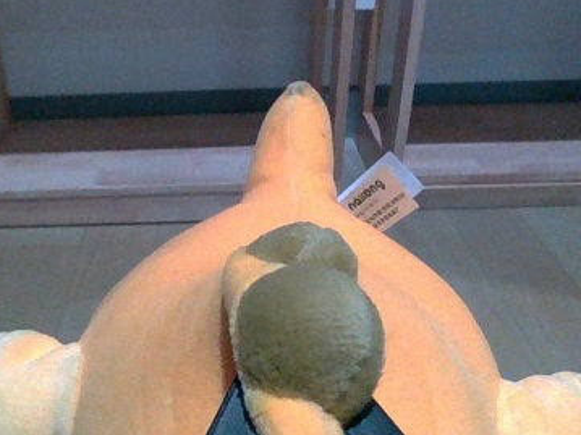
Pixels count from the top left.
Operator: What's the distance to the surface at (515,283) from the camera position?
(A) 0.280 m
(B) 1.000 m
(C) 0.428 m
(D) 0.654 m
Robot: B
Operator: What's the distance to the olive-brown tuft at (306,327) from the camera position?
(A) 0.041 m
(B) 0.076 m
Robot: B
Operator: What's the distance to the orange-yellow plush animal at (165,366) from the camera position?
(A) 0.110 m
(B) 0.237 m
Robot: A
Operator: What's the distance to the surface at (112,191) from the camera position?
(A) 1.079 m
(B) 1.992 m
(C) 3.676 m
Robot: A
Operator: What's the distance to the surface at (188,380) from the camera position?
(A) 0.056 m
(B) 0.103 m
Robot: B
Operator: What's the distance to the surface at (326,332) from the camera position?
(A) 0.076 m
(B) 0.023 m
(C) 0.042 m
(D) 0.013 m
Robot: A
